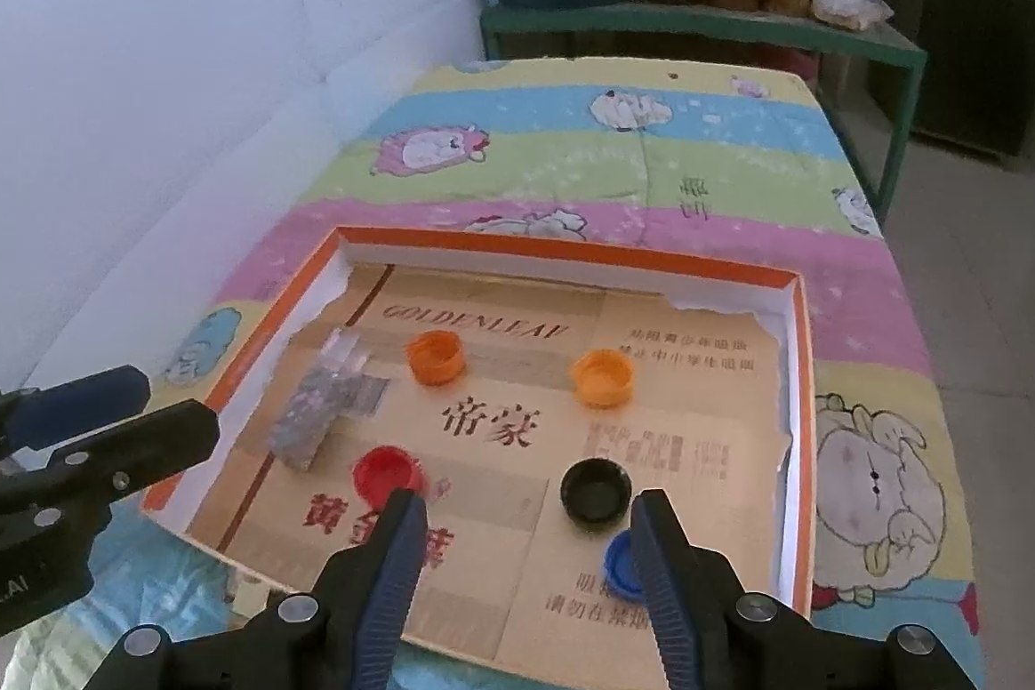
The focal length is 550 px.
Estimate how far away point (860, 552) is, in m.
0.205
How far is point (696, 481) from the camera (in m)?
0.235
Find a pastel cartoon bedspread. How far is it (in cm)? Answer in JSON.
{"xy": [658, 154], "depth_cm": 44.4}
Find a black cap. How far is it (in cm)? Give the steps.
Location: (594, 487)
Edge pixels: (596, 458), (596, 525)
Span in the image = 525 - 458 = 67 px
Real span ≈ 2.9 cm
Distance from the camera = focal length · real span / span in the image = 550 · 2.9 / 67 = 23.8 cm
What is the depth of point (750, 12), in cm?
78.1
